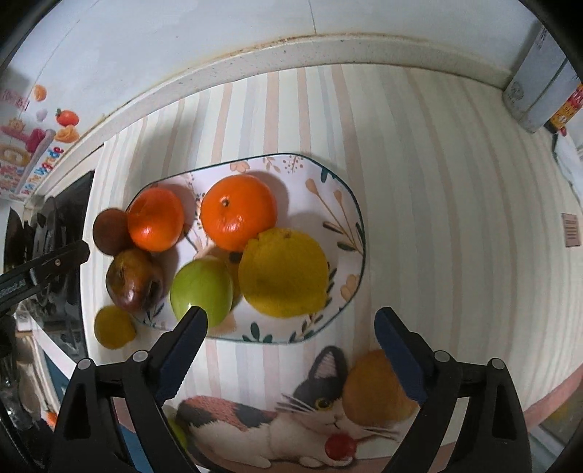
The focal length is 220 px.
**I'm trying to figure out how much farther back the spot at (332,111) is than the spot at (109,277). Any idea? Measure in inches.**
1.6

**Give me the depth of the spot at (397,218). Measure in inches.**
7.3

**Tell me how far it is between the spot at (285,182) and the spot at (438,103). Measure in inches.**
8.6

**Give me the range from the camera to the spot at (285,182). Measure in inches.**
7.7

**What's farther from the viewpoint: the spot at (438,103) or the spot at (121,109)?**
spot at (121,109)

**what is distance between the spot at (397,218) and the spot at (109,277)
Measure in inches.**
11.1

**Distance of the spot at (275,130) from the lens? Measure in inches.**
8.7

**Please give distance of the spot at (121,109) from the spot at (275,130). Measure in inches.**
11.6

